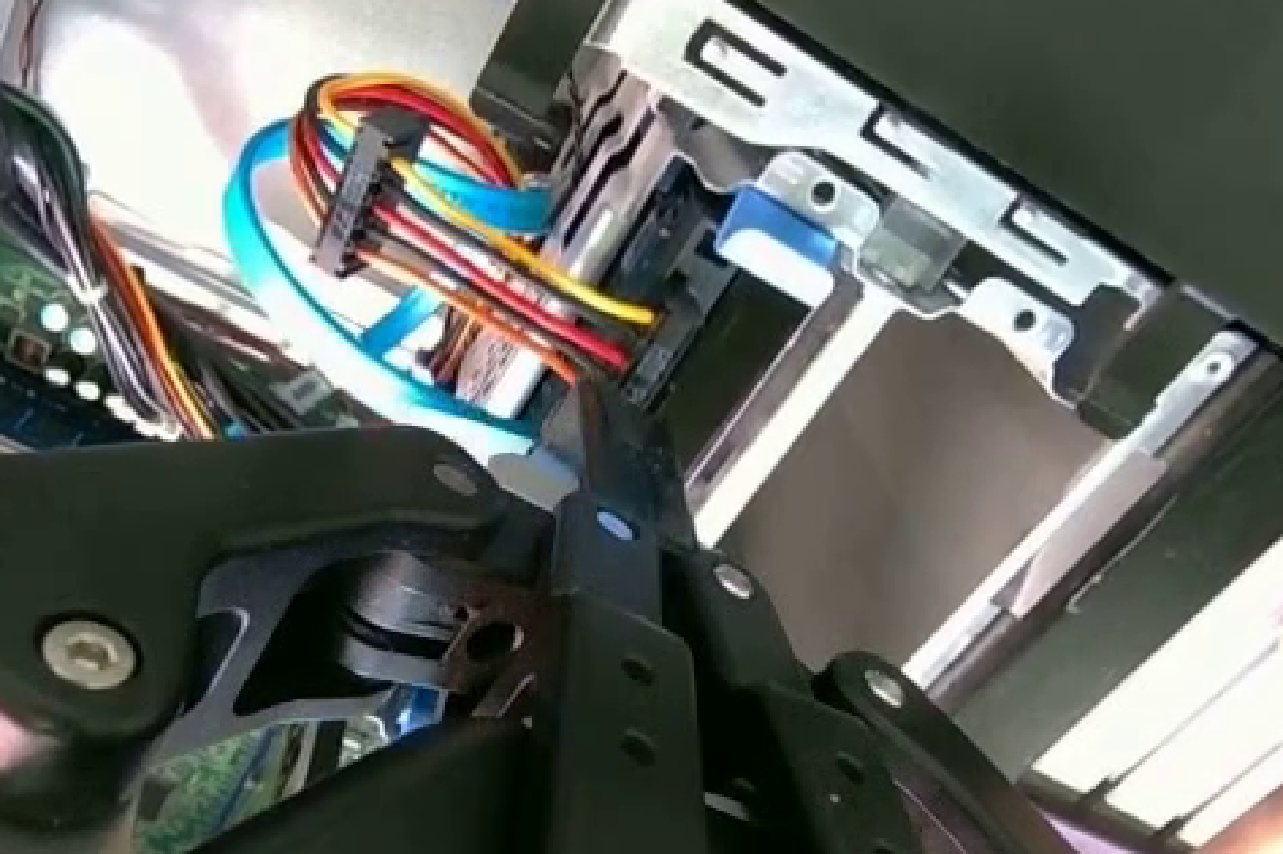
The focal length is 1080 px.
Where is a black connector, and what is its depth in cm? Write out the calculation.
Position in the image: (389, 134)
Edges: (331, 273), (401, 108)
Size in pixels = √((401 − 331)² + (273 − 108)²) = 179 px
True size ≈ 2.6 cm
Depth = focal length × true size ÷ size in pixels = 1080 × 2.6 ÷ 179 = 15.7 cm
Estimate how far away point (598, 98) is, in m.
0.24
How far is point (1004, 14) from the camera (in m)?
0.12
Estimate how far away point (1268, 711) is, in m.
0.40
